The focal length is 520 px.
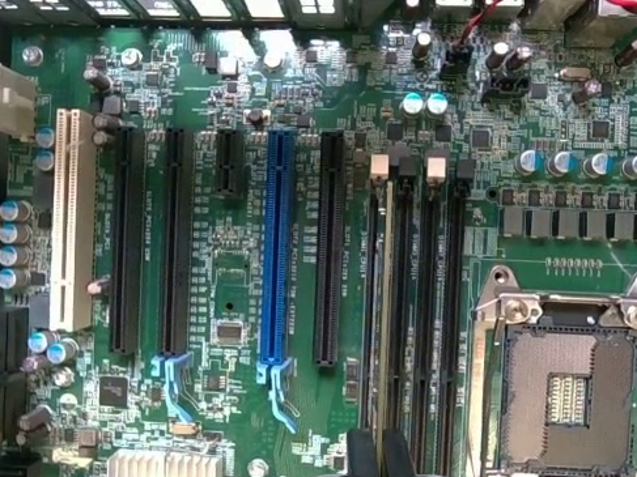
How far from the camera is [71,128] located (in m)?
0.202

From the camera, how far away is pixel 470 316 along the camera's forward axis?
0.661ft

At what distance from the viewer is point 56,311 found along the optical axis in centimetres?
20.1

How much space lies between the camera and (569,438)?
196mm

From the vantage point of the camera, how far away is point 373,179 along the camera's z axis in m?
0.193

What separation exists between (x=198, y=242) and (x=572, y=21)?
168 mm

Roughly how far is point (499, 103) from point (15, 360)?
0.720ft

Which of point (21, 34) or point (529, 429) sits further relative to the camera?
point (21, 34)

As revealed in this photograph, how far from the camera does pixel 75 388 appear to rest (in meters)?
0.216

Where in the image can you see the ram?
(382, 294)

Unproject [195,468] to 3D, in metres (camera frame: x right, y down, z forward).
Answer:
(-0.049, 0.092, 0.204)

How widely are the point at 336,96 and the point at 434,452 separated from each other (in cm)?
14.8

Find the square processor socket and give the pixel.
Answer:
[567, 388]

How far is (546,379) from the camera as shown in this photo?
197mm

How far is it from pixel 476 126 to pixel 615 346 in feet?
0.335

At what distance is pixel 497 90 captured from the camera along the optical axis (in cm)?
19.2

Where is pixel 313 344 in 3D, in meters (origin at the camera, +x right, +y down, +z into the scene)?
(-0.002, 0.042, 0.204)
